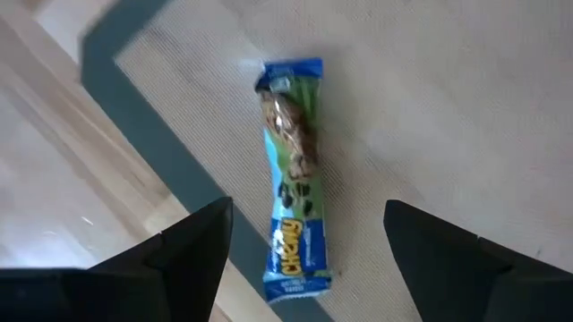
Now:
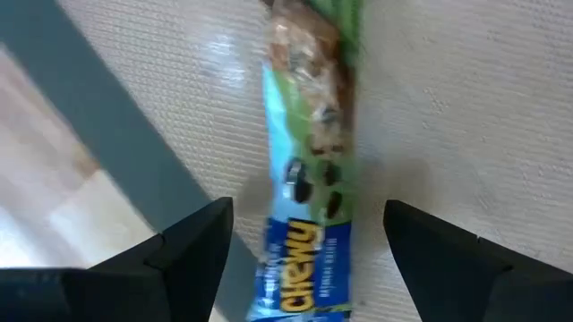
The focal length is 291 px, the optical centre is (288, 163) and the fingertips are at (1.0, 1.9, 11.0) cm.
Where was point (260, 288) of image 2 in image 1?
[269, 260]
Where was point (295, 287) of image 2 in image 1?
[289, 259]
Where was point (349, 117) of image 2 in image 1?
[314, 155]
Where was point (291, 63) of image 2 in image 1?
[277, 127]
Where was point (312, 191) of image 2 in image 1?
[293, 201]
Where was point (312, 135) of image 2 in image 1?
[290, 168]
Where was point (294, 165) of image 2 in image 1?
[283, 186]
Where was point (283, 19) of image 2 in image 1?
[270, 103]
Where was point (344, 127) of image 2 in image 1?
[309, 162]
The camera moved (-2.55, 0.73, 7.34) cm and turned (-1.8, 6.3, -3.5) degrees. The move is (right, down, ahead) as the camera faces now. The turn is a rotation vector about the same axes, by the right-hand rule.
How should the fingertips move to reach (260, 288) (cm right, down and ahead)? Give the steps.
Same point in image 1: (269, 260)
Lens distortion: small
Without the rotation = (269, 260) rotated by (1.8, -6.3, 3.5) degrees = (231, 249)
Shift in y = 249 - 288 = -39 px
Pixels from centre = 249 - 163 = 86 px
Depth = (focal length * move down - pixels from centre * move ahead) / shift = (291 * 0.73 - 86 * 7.34) / (-39) = (212.43 - 631.24) / (-39) = -418.81 / (-39) = 10.7 cm
Right of the camera = (x - centre x) * depth / focal length = (260 - 288) * 10.7 / 291 = -1.0 cm
Down from the camera = (y - centre y) * depth / focal length = (288 - 163) * 10.7 / 291 = 4.6 cm
From the fingertips = (right, down, depth) - fingertips = (-1.0, 4.6, 10.7) - (1.0, 1.9, 11.0) = (-2.0, 2.7, -0.3) cm
Between the fingers? no
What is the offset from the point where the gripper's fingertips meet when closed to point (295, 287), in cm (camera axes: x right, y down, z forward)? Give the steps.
Same point in image 1: (289, 259)
Lens distortion: small
Without the rotation = (289, 259) rotated by (1.8, -6.3, 3.5) degrees = (251, 248)
Shift in x = 251 - 295 = -44 px
Pixels from centre = 251 - 288 = -37 px
Depth = (focal length * move right - pixels from centre * move ahead) / shift = (291 * (-2.55) - (-37) * 7.34) / (-44) = (-742.05 - (-271.58)) / (-44) = -470.47 / (-44) = 10.7 cm
Right of the camera = (x - centre x) * depth / focal length = (295 - 288) * 10.7 / 291 = 0.3 cm
Down from the camera = (y - centre y) * depth / focal length = (287 - 163) * 10.7 / 291 = 4.6 cm
From the fingertips = (right, down, depth) - fingertips = (0.3, 4.6, 10.7) - (1.0, 1.9, 11.0) = (-0.7, 2.7, -0.3) cm
Between the fingers? no
